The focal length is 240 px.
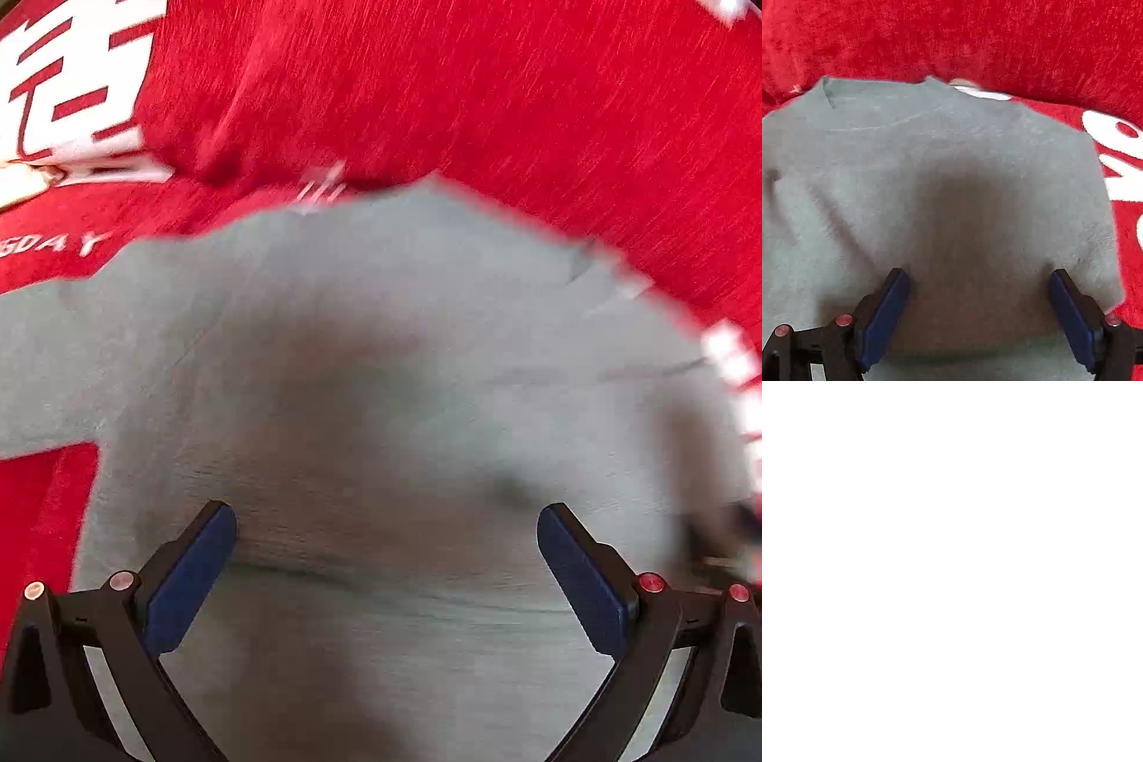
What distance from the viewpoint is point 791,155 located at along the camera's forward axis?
18.4 centimetres

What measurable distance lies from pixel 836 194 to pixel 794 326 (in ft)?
0.30

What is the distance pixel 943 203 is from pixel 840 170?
0.09 metres

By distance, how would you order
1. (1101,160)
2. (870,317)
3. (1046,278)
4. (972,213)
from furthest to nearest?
(1101,160), (972,213), (1046,278), (870,317)

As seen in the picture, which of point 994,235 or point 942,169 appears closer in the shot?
point 994,235

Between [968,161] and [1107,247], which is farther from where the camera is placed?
[968,161]

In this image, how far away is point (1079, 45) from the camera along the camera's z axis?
0.17 meters

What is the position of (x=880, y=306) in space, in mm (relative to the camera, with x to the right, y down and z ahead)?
(-30, 45, 82)

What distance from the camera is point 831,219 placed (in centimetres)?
14.0

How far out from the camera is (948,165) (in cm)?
16.5

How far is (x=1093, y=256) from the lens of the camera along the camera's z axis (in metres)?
0.12

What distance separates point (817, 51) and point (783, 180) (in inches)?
6.41

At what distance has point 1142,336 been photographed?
0.172ft

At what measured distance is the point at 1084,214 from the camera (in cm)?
13.9

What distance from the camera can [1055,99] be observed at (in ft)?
0.75

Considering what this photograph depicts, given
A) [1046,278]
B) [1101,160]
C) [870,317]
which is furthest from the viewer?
[1101,160]

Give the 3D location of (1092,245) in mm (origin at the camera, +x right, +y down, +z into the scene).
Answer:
(86, 33, 124)

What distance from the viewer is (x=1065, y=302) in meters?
0.09

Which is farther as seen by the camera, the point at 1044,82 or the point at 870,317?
the point at 1044,82

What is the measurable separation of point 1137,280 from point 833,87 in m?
0.35

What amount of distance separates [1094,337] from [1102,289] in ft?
0.20

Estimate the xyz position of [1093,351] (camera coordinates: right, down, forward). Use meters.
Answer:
(0.046, 0.053, 0.054)

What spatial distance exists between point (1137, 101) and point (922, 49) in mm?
238
